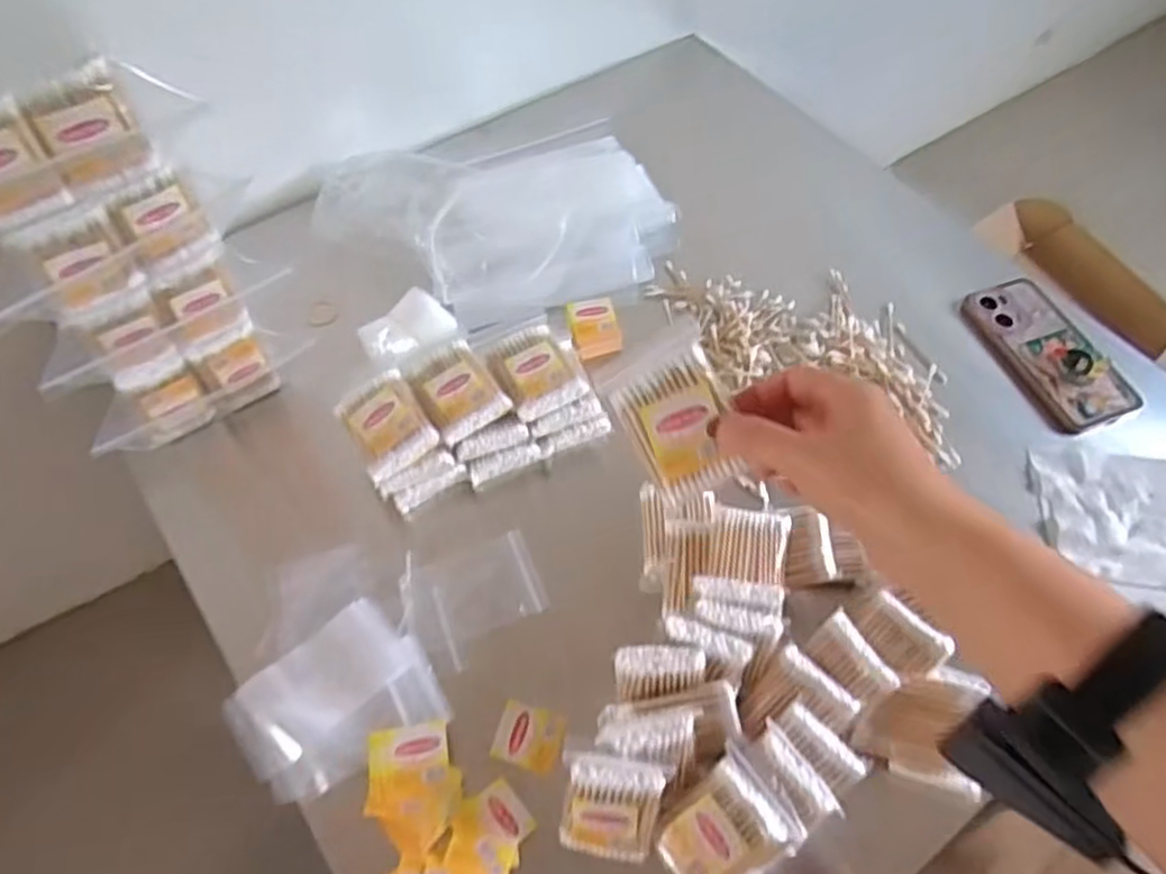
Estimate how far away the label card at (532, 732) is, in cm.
55.4
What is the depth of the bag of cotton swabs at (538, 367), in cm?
64.0
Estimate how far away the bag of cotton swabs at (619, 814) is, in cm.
49.5
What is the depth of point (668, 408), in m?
0.43
